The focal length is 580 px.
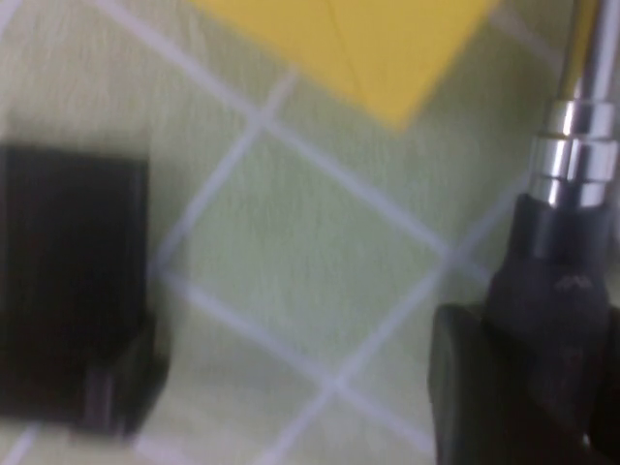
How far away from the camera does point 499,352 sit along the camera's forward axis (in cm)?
10.8

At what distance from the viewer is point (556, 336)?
0.333 ft

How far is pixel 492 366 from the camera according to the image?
0.100 m

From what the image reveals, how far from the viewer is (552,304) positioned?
0.104m

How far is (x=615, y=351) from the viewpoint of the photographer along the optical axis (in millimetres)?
100

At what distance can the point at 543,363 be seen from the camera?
9.1cm

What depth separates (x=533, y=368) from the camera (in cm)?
9.0
